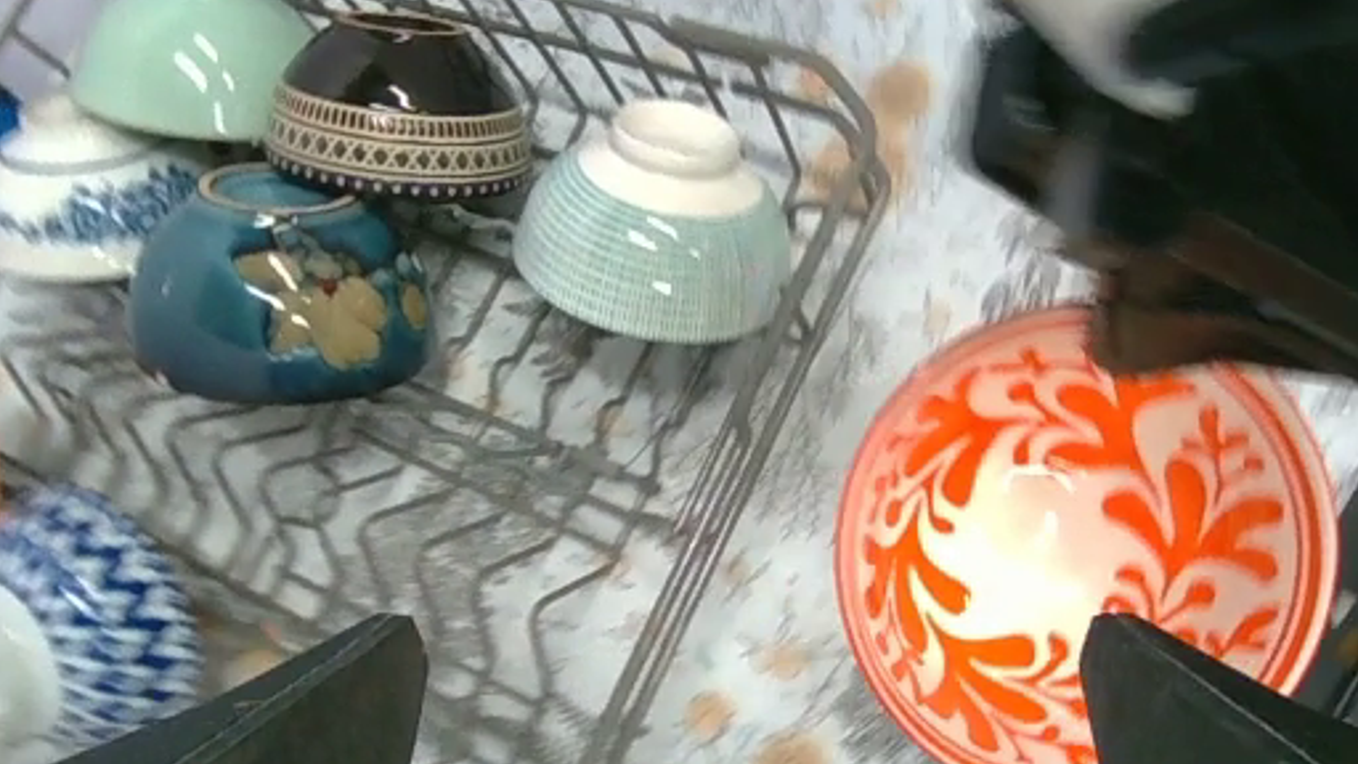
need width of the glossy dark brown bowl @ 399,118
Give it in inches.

Approx. 3.9 inches

